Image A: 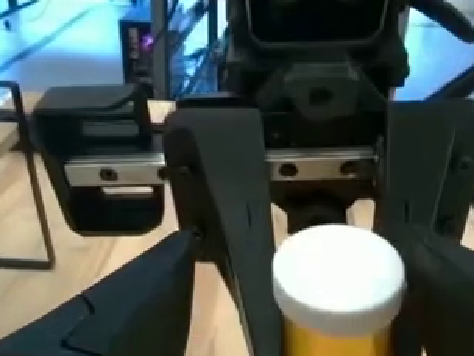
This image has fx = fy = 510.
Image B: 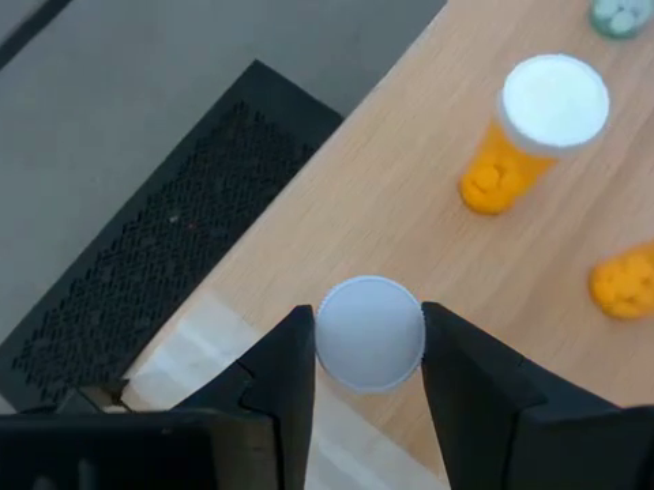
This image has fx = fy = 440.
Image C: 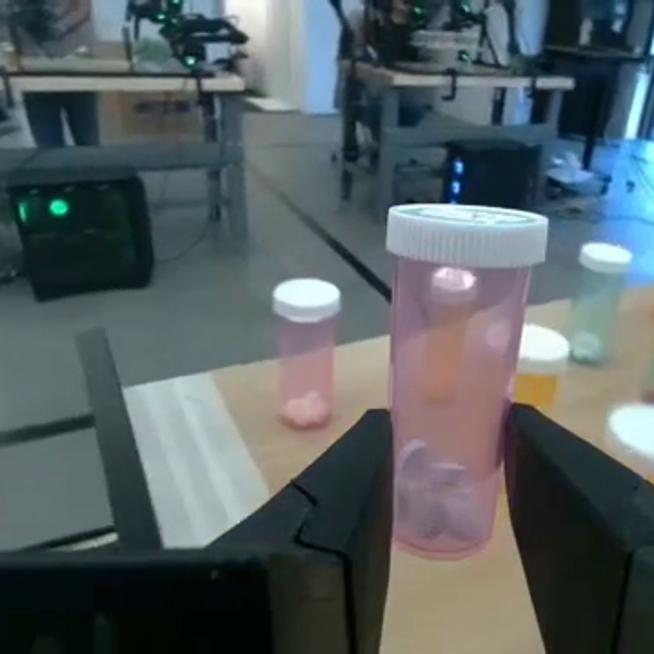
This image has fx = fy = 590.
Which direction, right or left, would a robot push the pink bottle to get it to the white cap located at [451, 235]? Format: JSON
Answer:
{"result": "right"}
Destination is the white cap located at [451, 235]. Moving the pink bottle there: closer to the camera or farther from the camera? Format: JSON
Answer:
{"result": "closer"}
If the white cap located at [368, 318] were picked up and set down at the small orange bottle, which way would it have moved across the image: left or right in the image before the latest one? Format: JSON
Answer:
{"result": "right"}
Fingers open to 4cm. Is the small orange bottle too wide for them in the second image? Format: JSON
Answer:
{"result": false}
